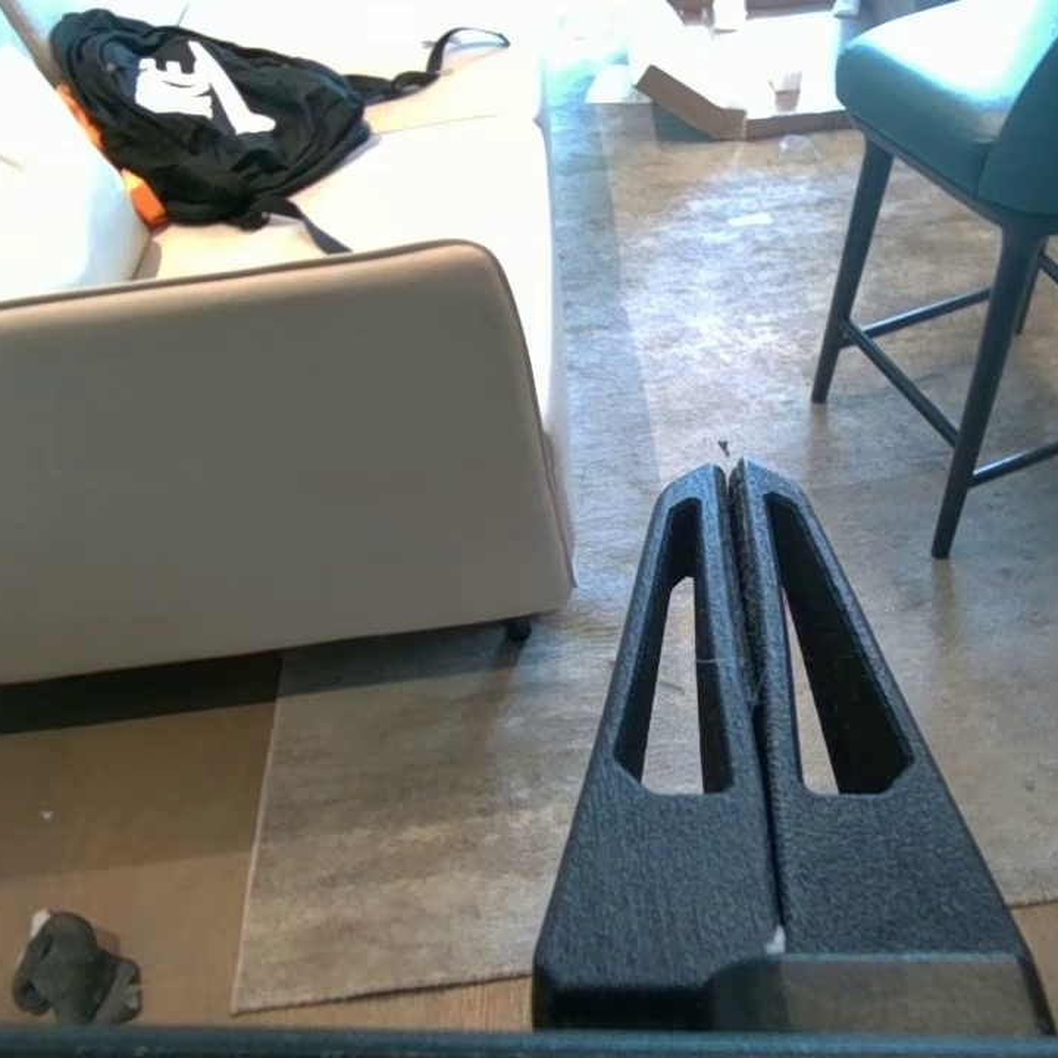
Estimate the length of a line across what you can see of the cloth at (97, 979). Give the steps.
True size ≈ 13.5 cm
Endpoints: (22, 954), (142, 994)
Size in the image = sqrt((142 - 22)^2 + (994 - 954)^2) = 126 px
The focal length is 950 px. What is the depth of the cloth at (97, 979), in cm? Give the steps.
Depth = focal length * true size / size in the image = 950 * 13.5 / 126 = 101.8 cm
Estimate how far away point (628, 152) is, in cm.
209.9
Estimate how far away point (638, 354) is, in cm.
168.1
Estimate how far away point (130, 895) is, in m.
1.149
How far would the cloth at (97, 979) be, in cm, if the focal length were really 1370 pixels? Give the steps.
Depth = focal length * true size / size in the image = 1370 * 13.5 / 126 = 146.8 cm
